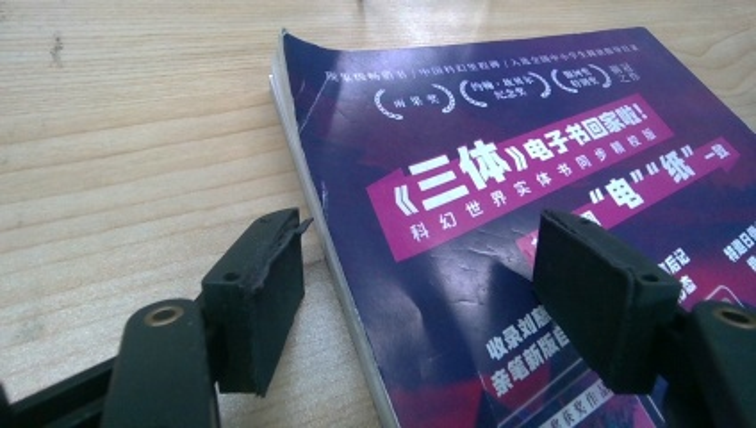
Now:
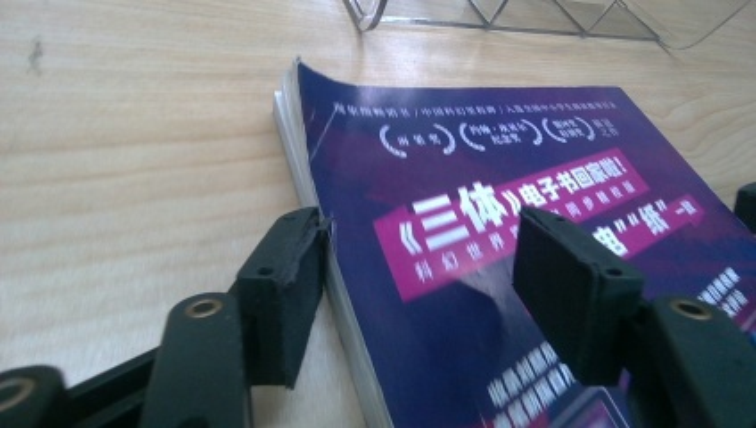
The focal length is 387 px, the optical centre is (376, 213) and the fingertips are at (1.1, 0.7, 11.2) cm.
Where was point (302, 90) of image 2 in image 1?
[289, 62]
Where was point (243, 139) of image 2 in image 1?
[244, 111]
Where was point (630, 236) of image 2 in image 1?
[647, 185]
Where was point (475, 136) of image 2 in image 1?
[476, 93]
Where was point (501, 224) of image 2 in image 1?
[504, 180]
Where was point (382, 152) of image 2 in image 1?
[377, 116]
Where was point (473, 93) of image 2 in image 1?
[474, 49]
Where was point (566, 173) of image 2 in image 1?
[576, 125]
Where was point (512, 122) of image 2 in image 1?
[518, 75]
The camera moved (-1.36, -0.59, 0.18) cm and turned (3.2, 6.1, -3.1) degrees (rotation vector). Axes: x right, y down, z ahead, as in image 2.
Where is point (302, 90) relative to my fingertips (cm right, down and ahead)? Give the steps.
Match in image 1: (289, 62)
Lens distortion: small
With the camera's turn undone = (289, 62) rotated by (-3.2, -6.1, 3.1) degrees = (255, 77)
Parallax in x = 255 − 302 = -47 px
Pixels from centre = 255 − 376 = -121 px
Depth = (focal length × move right − pixels from centre × move ahead) / parallax = (387 × (-1.36) − (-121) × 0.18) / (-47) = (-526.32 − (-21.78)) / (-47) = -504.54 / (-47) = 10.7 cm
Right of the camera = (x − centre x) × depth / focal length = (302 − 376) × 10.7 / 387 = -2.0 cm
Down from the camera = (y − centre y) × depth / focal length = (90 − 213) × 10.7 / 387 = -3.4 cm
Offset = (right, down, depth) − fingertips = (-2.0, -3.4, 10.7) − (1.1, 0.7, 11.2) = (-3.1, -4.1, -0.5) cm
Between the fingers? no
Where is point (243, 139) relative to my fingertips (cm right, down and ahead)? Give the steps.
Match in image 1: (244, 111)
Lens distortion: small
With the camera's turn undone = (244, 111) rotated by (-3.2, -6.1, 3.1) degrees = (204, 122)
Parallax in x = 204 − 243 = -39 px
Pixels from centre = 204 − 376 = -172 px
Depth = (focal length × move right − pixels from centre × move ahead) / parallax = (387 × (-1.36) − (-172) × 0.18) / (-39) = (-526.32 − (-30.96)) / (-39) = -495.36 / (-39) = 12.7 cm
Right of the camera = (x − centre x) × depth / focal length = (243 − 376) × 12.7 / 387 = -4.4 cm
Down from the camera = (y − centre y) × depth / focal length = (139 − 213) × 12.7 / 387 = -2.4 cm
Offset = (right, down, depth) − fingertips = (-4.4, -2.4, 12.7) − (1.1, 0.7, 11.2) = (-5.5, -3.1, 1.5) cm
Between the fingers? no
